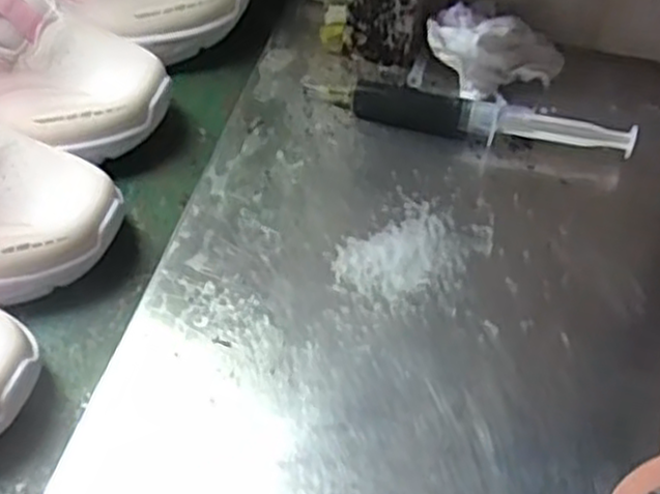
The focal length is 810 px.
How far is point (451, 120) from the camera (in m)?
0.423
